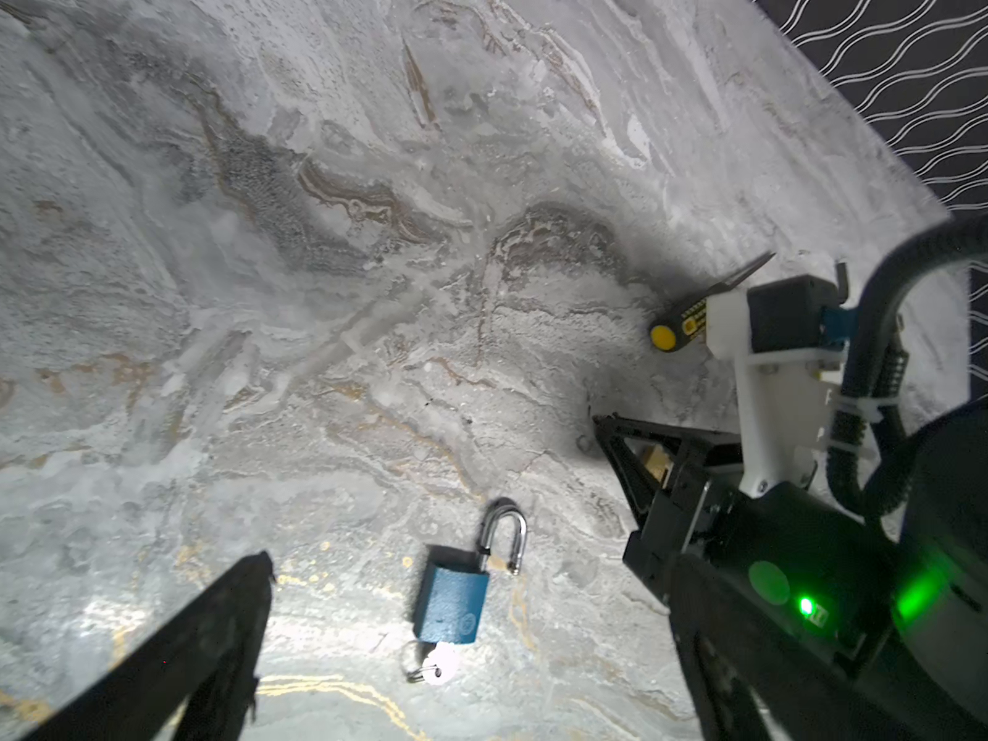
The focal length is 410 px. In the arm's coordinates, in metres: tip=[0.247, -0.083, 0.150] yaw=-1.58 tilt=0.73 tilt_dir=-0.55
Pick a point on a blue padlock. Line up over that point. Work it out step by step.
Blue padlock: pixel (453, 599)
Where the gripper would land: (356, 486)
Error right in the image ~ 0.052 m
Error up in the image ~ -0.058 m
Image right, in the arm's axes = (cos(yaw), sin(yaw)) = (cos(-1.58), sin(-1.58)) = (-0.009, -1.000)
Image up, in the arm's axes = (-sin(yaw), cos(yaw)) = (1.000, -0.009)
Move = error right * image right + error up * image up = 0.052 * (-0.009, -1.000) + (-0.058) * (1.000, -0.009) = (-0.058, -0.051) m
Goal = tip + move = (0.247, -0.083) + (-0.058, -0.051) = (0.189, -0.134) m
Distance to move = sqrt((-0.058)**2 + (-0.051)**2) = 0.077 m
Lined up to begin with (within 0.02 m)? 0.077 >= 0.02, so no
